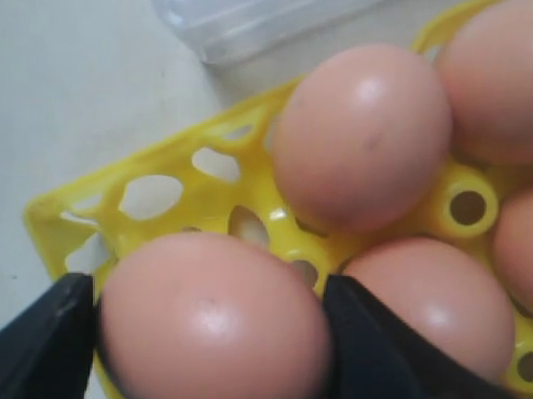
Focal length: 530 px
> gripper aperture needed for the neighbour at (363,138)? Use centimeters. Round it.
4
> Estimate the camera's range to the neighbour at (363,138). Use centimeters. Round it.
12
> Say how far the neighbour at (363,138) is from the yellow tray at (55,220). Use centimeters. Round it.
11
